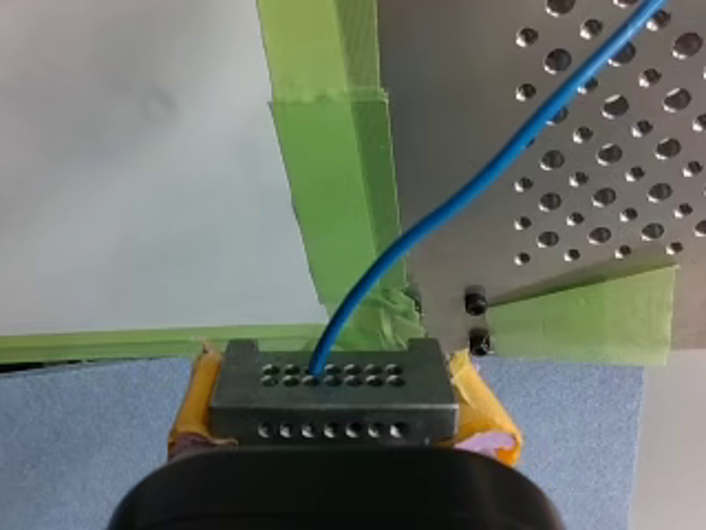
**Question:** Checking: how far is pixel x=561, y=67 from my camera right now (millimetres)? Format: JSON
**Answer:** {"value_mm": 234}

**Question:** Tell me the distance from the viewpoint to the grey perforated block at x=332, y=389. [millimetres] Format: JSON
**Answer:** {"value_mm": 114}

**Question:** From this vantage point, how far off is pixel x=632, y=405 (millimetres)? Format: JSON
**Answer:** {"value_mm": 412}

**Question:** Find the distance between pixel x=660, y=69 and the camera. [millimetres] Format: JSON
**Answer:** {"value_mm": 231}

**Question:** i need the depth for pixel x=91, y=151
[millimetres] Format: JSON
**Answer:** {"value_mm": 275}

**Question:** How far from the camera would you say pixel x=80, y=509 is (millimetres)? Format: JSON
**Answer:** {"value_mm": 430}

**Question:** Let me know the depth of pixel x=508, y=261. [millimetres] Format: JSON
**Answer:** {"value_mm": 297}

